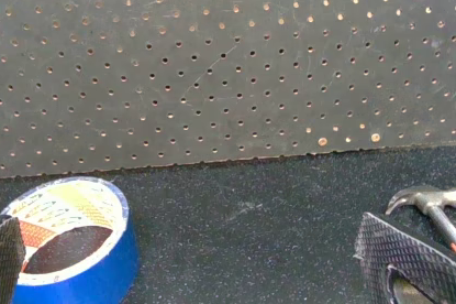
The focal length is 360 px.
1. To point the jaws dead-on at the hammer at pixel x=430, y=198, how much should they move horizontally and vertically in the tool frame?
Right by 18 centimetres; down by 12 centimetres
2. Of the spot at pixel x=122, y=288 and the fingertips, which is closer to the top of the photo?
The fingertips
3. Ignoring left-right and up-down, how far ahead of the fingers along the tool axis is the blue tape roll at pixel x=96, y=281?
About 6 centimetres
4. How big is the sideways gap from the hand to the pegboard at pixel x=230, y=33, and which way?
Right by 3 centimetres
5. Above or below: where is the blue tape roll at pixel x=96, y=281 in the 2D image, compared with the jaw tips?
Below
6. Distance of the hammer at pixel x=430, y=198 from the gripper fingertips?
About 26 centimetres
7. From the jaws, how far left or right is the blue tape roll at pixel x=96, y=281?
Left by 6 centimetres
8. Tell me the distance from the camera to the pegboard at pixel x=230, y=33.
About 31 centimetres
